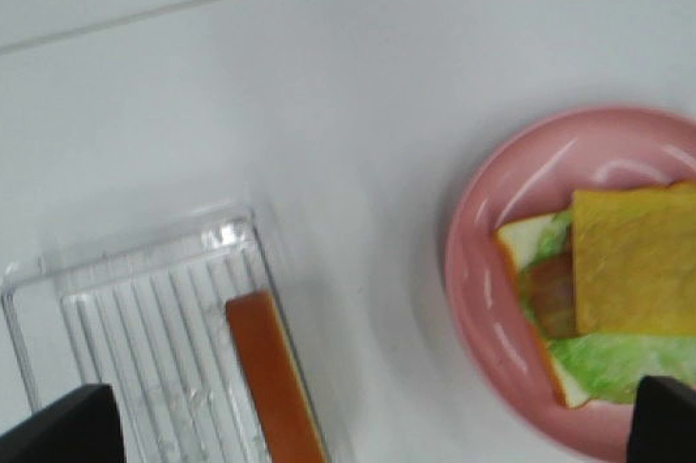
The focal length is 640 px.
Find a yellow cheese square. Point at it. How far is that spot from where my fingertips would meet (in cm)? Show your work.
Where the fingertips would meet: at (375, 425), depth ~ 12.1 cm
Yellow cheese square: at (656, 252), depth ~ 35.2 cm
Forward = object depth - fingertip depth = 35.2 - 12.1 = 23.1 cm
Right of the fingertips ~ 15.2 cm
Down from the fingertips ~ -3.4 cm
Distance = sqrt(forward**2 + right**2 + down**2) = sqrt(23.1**2 + 15.2**2 + (-3.4)**2) = 27.9 cm
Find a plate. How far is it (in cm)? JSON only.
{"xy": [597, 148], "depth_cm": 39.0}
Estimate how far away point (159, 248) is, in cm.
38.0
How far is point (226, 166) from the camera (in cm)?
39.0
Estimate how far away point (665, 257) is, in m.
0.352
